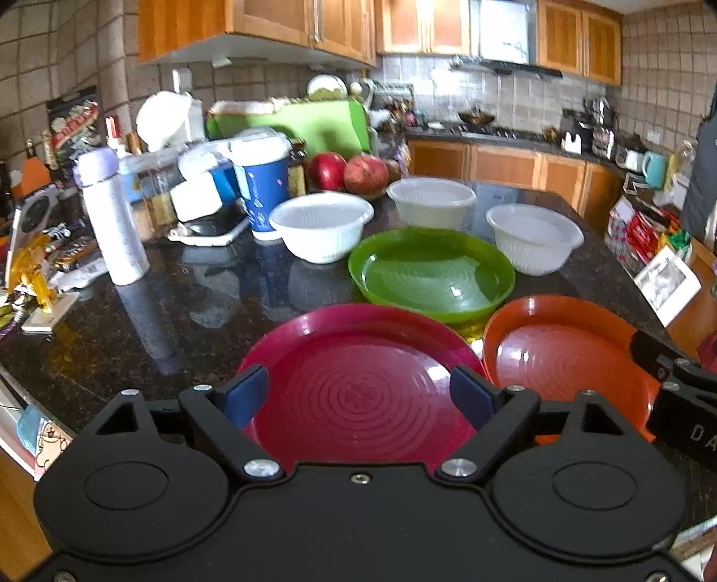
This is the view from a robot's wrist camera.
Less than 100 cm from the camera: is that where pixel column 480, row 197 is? yep
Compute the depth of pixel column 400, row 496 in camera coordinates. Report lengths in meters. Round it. approx. 0.05 m
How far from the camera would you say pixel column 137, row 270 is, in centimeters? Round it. approx. 42 cm
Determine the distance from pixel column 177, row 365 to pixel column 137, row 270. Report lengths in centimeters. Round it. approx. 23 cm
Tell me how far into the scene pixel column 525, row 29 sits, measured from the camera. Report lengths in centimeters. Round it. approx. 193 cm
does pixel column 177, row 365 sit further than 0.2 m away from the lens yep
